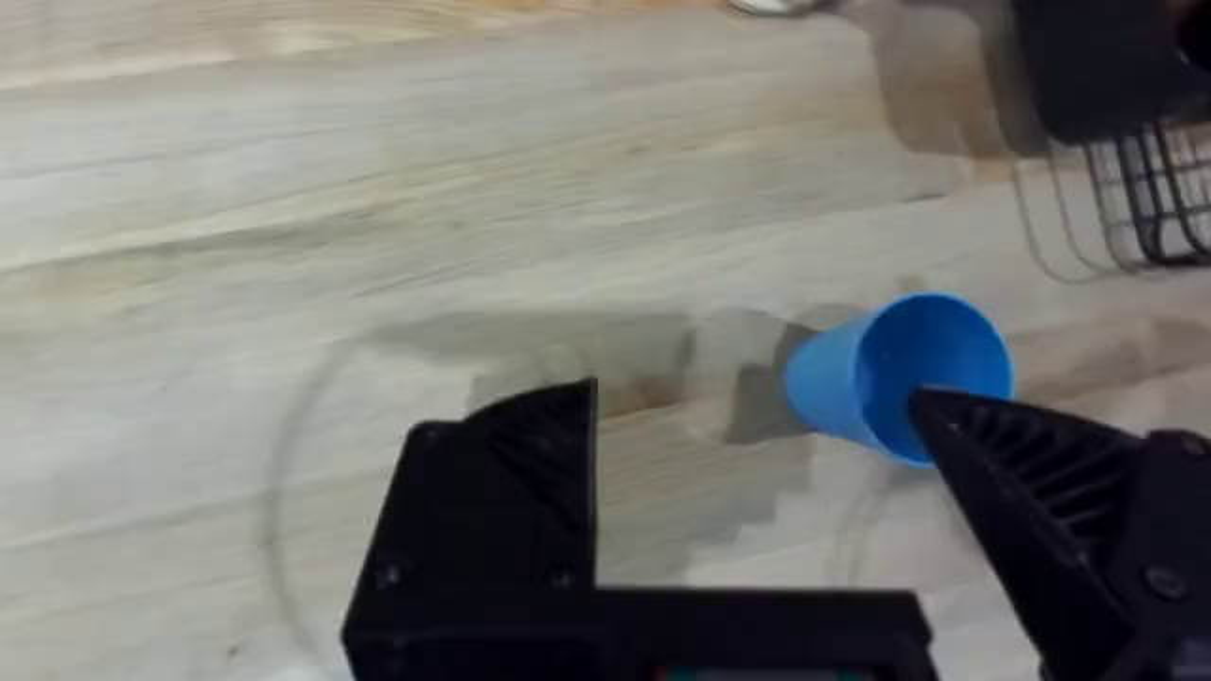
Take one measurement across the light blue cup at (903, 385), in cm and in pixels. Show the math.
Physical size: about 10.2 cm
Edge pixels: (812, 427), (1003, 340)
Apparent size = sqrt((1003 - 812)^2 + (427 - 340)^2) = 210 px
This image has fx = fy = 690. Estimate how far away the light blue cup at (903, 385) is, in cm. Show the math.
Depth = focal length * physical size / apparent size = 690 * 10.2 / 210 = 33.5 cm
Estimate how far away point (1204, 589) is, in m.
0.105
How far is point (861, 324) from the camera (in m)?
0.317
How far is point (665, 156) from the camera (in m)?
0.397
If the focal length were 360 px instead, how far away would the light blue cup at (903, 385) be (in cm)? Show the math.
Depth = focal length * physical size / apparent size = 360 * 10.2 / 210 = 17.5 cm
